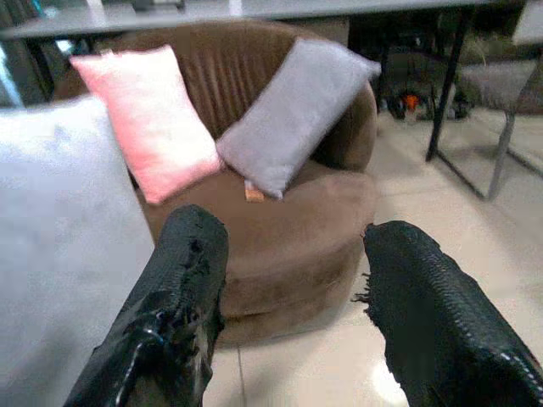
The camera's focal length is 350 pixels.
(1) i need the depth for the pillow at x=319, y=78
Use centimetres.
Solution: 82.4 centimetres
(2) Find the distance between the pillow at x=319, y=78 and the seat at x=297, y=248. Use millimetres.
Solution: 405 millimetres
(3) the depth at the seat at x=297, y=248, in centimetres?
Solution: 74.1 centimetres
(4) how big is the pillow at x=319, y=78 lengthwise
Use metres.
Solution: 0.392 metres
